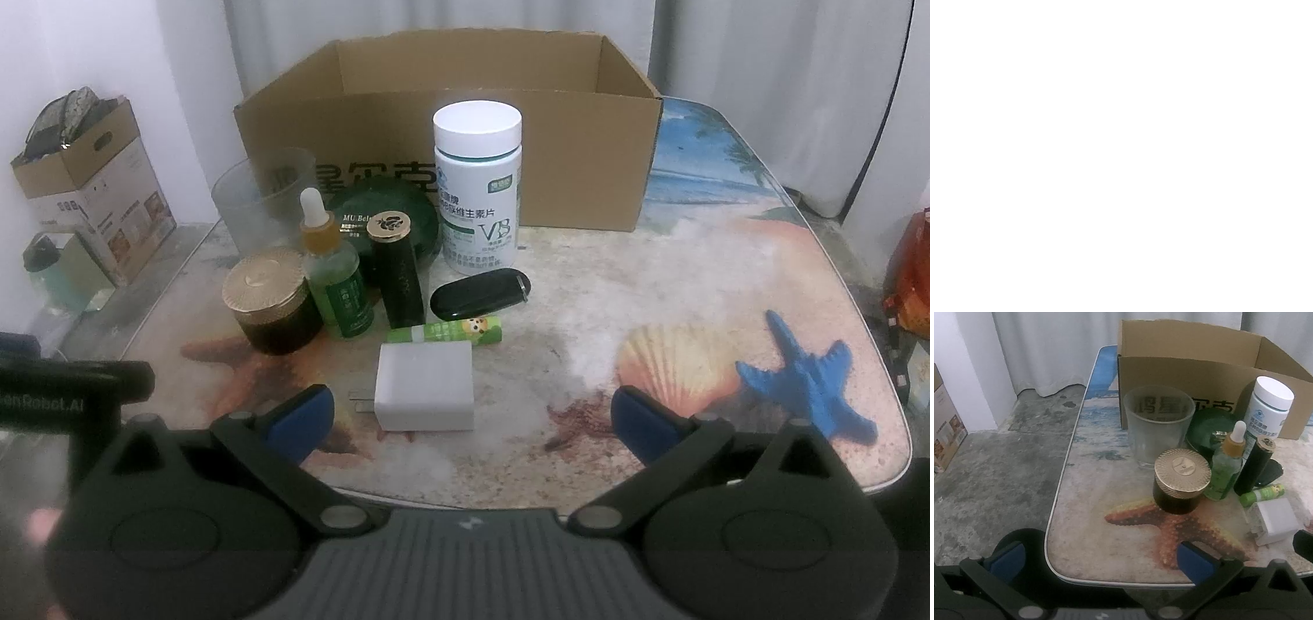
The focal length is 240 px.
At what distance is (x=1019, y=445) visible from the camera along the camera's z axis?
106.7 cm

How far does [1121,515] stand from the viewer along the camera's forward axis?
250 millimetres

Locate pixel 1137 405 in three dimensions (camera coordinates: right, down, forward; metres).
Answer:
(0.018, -0.077, 0.292)

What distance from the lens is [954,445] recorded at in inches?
40.82

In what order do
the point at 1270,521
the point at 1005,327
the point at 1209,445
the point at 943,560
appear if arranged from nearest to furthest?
the point at 1270,521 < the point at 1209,445 < the point at 943,560 < the point at 1005,327

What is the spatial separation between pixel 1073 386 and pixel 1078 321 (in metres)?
0.45

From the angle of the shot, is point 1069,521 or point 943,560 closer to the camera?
point 1069,521

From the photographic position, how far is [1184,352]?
0.45 metres

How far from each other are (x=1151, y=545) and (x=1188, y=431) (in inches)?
5.53

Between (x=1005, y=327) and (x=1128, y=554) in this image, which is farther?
(x=1005, y=327)

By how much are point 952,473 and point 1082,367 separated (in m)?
0.93

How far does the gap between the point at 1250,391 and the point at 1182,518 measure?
19.6 cm

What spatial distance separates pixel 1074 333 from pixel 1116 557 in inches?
48.24

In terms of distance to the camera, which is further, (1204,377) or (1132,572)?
(1204,377)

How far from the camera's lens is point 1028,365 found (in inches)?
49.19

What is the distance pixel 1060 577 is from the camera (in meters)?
0.20

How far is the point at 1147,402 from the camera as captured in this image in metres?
0.29

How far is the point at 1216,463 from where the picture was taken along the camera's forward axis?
0.23m

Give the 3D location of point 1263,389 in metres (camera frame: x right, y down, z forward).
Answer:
(0.164, -0.092, 0.231)

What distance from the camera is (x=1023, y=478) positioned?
0.93 m

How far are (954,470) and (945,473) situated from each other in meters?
0.06

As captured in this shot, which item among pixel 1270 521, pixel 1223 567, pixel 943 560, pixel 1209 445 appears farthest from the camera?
pixel 943 560

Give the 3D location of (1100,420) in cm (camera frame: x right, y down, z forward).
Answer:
(-3.4, -7.1, 36.3)
